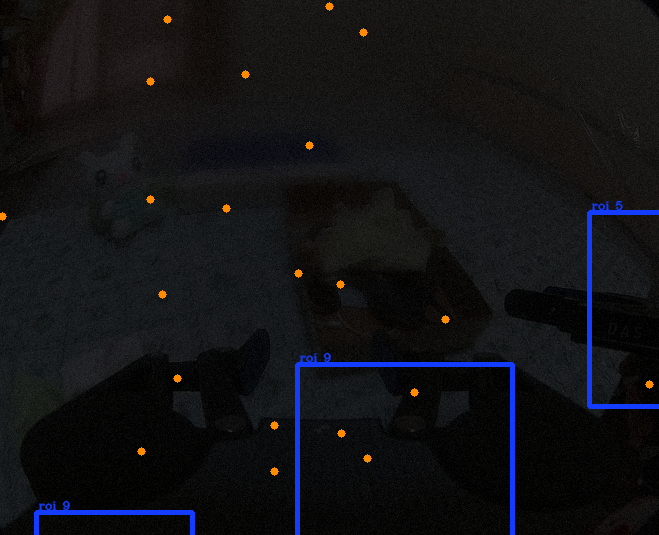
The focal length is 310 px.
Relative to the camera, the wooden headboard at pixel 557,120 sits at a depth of 100 centimeters.
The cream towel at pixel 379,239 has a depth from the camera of 42 centimeters.
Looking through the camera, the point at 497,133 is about 133 centimeters away.
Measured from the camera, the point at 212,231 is 51 centimeters away.
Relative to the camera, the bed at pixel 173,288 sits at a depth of 40 centimeters.
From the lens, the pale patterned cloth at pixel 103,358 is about 28 centimeters away.
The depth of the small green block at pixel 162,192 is 54 centimeters.
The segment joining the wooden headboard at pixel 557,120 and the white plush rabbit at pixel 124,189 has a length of 163 centimeters.
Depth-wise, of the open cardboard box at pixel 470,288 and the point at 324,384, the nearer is the point at 324,384.
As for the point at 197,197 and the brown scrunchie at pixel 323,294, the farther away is the point at 197,197.
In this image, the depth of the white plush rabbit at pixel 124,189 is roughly 45 centimeters.
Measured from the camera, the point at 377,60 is 133 centimeters away.
